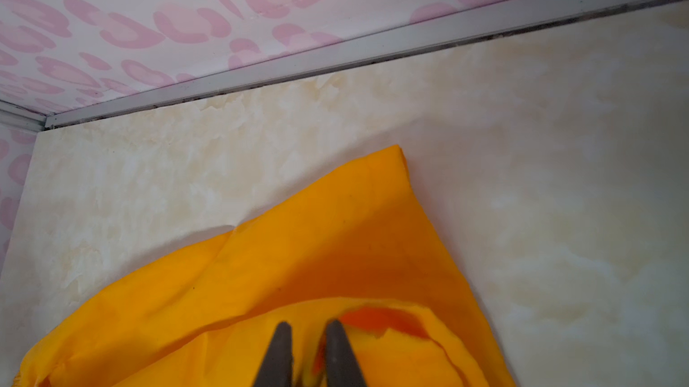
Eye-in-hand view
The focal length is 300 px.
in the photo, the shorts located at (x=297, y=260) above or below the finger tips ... above
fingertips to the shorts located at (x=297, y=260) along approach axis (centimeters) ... 10.7
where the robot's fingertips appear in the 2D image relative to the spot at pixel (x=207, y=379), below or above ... above
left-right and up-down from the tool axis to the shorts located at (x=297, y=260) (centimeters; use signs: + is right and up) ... (-0.4, -7.0)
